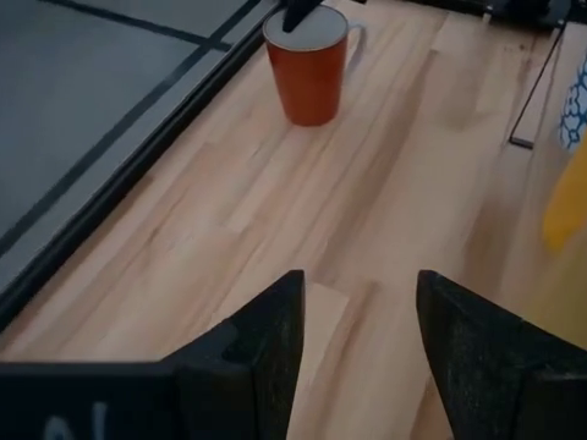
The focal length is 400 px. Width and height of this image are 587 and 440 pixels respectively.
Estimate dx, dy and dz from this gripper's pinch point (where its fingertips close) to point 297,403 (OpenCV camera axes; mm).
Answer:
(-17, 139, 234)

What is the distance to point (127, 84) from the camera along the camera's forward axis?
6.537ft

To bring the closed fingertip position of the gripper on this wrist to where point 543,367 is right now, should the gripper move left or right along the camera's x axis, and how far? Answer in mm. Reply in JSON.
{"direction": "right", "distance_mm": 16}

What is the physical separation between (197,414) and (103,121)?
2.05 m

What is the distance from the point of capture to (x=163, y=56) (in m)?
2.10

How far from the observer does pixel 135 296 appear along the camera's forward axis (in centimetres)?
41.7

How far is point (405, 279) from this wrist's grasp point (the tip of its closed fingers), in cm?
30.1

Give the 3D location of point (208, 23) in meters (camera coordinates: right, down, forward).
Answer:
(-0.464, -1.084, 2.243)

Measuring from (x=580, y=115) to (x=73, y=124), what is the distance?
203.0 cm

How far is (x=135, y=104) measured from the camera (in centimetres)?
190.2

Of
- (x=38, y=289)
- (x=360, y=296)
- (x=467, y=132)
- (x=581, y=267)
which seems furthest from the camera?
(x=467, y=132)

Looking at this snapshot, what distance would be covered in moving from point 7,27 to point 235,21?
1.28m

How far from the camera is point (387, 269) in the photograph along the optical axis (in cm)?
40.0

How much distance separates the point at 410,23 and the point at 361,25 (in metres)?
0.08

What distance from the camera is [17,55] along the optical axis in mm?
2211

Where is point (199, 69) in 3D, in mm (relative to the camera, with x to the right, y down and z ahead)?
(-457, -746, 2012)

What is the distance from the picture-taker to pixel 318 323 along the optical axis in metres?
0.38

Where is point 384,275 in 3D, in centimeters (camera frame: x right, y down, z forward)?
(9.3, 5.7, 39.6)

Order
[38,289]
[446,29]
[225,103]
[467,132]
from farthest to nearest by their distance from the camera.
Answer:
1. [446,29]
2. [225,103]
3. [467,132]
4. [38,289]

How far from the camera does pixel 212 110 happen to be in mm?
561

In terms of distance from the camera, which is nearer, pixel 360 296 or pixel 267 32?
pixel 360 296

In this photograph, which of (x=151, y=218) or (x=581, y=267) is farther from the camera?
(x=151, y=218)

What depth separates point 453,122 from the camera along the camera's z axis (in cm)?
50.0

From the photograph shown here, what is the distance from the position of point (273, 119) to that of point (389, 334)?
320 mm

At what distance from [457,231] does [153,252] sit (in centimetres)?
33.0

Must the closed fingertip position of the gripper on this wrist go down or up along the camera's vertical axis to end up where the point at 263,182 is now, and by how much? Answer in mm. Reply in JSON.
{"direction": "up", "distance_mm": 65}
